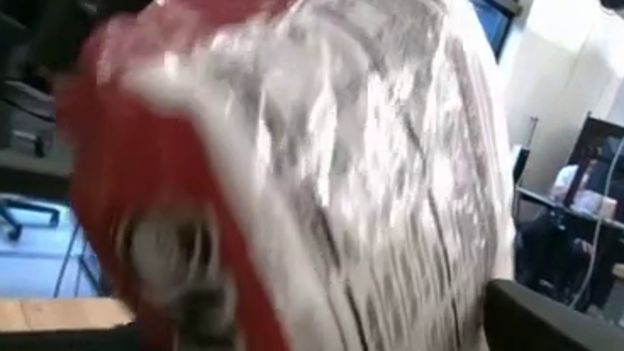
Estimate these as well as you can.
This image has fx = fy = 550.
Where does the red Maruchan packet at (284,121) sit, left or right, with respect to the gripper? Left!
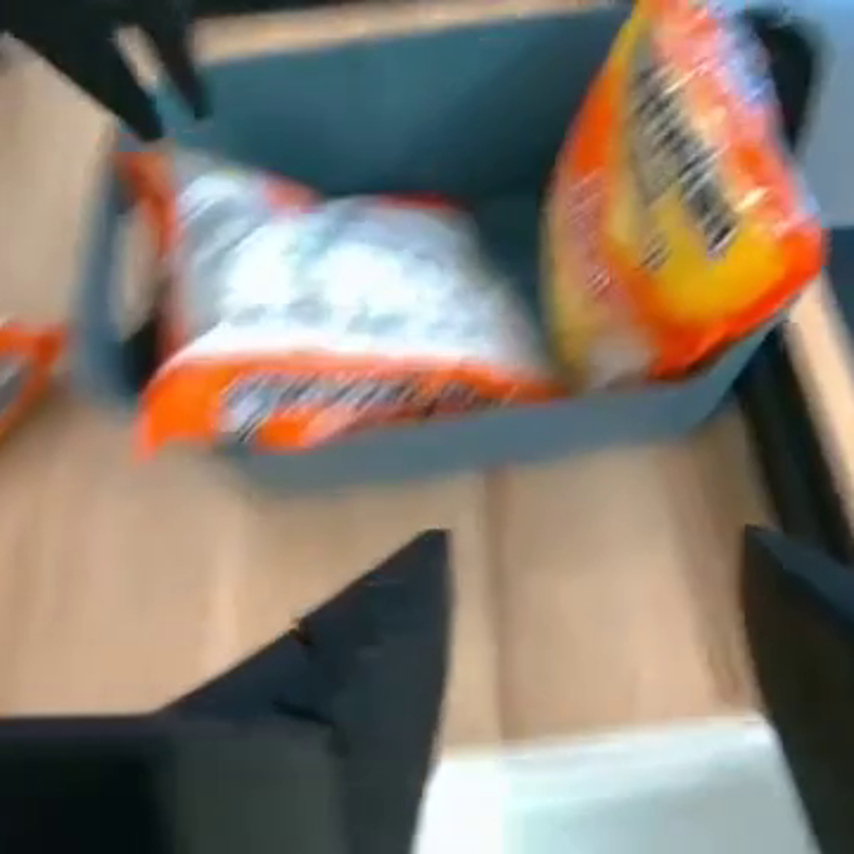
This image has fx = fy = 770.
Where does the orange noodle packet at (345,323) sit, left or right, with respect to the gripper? Left!
